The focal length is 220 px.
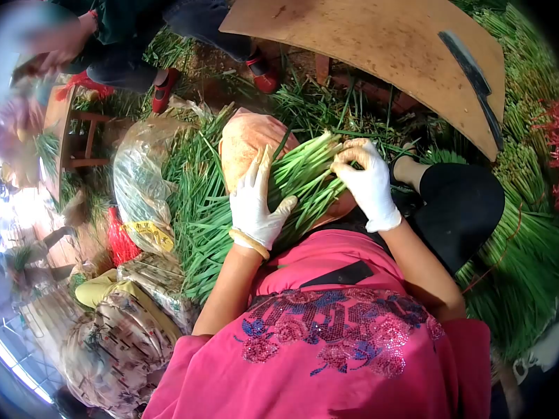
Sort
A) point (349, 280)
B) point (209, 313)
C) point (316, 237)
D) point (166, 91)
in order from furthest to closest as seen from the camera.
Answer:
1. point (166, 91)
2. point (316, 237)
3. point (209, 313)
4. point (349, 280)

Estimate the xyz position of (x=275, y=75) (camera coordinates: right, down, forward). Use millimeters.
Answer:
(-9, -505, 698)

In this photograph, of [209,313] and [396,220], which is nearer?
[396,220]

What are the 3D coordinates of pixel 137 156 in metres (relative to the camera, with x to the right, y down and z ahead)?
(-0.523, -0.198, 0.654)

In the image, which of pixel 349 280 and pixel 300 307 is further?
pixel 349 280

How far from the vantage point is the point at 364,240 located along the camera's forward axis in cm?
34.8

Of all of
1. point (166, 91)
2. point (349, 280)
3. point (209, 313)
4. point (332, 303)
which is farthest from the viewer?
point (166, 91)

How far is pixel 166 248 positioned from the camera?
2.565ft

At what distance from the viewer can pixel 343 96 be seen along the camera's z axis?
66.1 centimetres

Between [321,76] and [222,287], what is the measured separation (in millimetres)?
677

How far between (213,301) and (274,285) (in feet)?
0.35

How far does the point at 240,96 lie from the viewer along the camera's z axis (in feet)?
2.51

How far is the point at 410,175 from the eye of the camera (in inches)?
20.85

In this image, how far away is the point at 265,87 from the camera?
0.71 meters

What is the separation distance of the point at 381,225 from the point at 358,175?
0.08 metres

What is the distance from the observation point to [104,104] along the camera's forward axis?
34.07 inches

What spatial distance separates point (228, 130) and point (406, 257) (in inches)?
15.43

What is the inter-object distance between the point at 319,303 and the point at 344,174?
0.593 feet

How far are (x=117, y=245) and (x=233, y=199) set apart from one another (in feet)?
3.73

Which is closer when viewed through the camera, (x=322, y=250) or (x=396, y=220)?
(x=396, y=220)

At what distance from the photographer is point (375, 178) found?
27.9 cm

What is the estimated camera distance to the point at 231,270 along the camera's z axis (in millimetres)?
325

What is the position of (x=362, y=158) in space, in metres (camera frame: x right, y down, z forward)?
(0.118, -0.072, 0.282)
